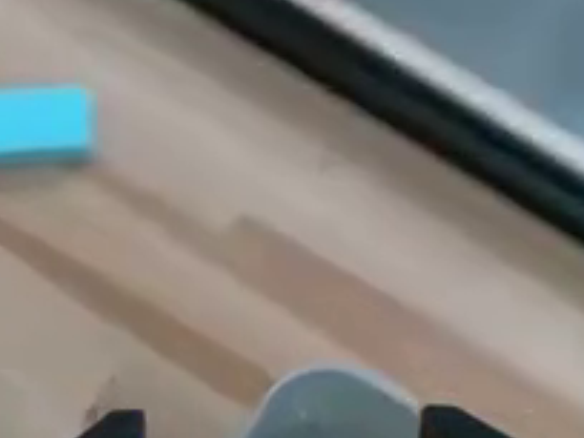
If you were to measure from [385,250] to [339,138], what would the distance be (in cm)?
5.8

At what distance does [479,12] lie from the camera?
4.930 feet

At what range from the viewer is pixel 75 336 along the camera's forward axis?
390 millimetres

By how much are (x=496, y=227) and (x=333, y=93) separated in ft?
0.32

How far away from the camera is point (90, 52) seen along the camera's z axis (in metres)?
0.44

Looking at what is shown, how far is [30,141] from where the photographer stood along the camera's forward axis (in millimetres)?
393

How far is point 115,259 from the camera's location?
405 mm

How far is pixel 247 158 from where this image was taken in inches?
16.95

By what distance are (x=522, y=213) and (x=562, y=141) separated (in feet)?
0.12

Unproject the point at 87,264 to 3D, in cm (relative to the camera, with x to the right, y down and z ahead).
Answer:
(-9.0, 2.0, 40.2)

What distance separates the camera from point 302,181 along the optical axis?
430 millimetres

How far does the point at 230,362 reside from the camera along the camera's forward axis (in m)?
0.39

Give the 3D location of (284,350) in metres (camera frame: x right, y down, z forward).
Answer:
(-0.004, 0.057, 0.398)

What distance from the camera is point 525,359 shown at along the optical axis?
1.334 feet

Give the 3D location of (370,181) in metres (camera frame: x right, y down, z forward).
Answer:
(0.035, -0.016, 0.433)
